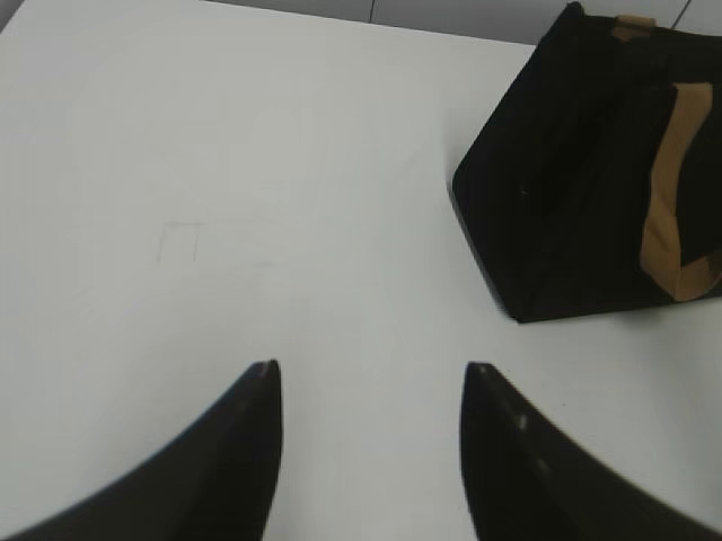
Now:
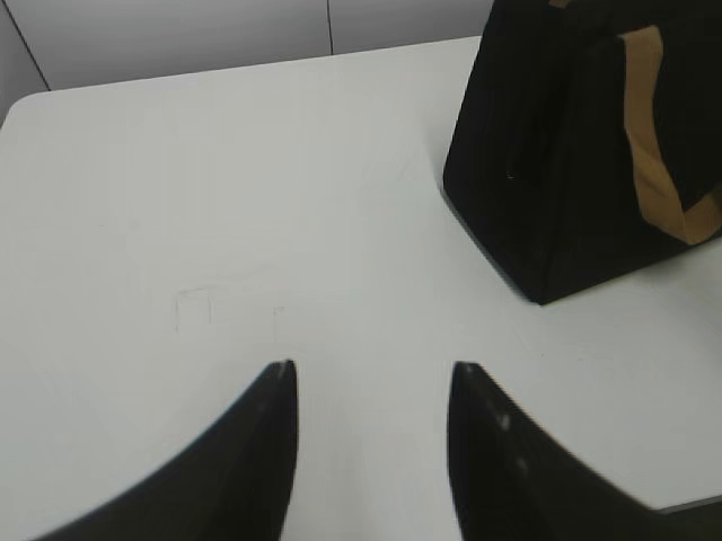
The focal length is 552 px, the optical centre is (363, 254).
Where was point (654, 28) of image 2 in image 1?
[709, 86]
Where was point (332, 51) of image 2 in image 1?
[371, 17]
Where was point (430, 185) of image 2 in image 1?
[439, 183]
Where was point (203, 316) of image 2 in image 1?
[188, 256]
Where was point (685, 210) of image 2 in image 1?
[682, 267]
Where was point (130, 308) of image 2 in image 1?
[114, 231]
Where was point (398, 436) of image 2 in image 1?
[357, 420]
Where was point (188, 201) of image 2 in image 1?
[195, 136]
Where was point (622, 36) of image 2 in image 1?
[676, 85]
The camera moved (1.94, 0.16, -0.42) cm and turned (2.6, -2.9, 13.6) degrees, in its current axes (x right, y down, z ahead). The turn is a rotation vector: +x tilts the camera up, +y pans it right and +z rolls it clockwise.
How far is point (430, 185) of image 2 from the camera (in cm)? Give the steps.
In image 1: (439, 183)
Lens distortion: small
With the camera's turn undone = (439, 183) rotated by (-2.6, 2.9, -13.6) degrees = (451, 188)
Disparity in x = 451 - 430 = 21 px
Pixels from centre = 451 - 363 = 88 px
Depth = (focal length * move right - pixels from centre * move ahead) / disparity = (552 * 1.94 - 88 * (-0.42)) / 21 = (1070.88 - (-36.96)) / 21 = 1107.84 / 21 = 52.8 cm
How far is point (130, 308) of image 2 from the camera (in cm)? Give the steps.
In image 1: (114, 231)
Lens distortion: small
With the camera's turn undone = (114, 231) rotated by (-2.6, 2.9, -13.6) degrees = (151, 311)
Disparity in x = 151 - 130 = 21 px
Pixels from centre = 151 - 363 = -212 px
Depth = (focal length * move right - pixels from centre * move ahead) / disparity = (552 * 1.94 - (-212) * (-0.42)) / 21 = (1070.88 - 89.04) / 21 = 981.84 / 21 = 46.8 cm
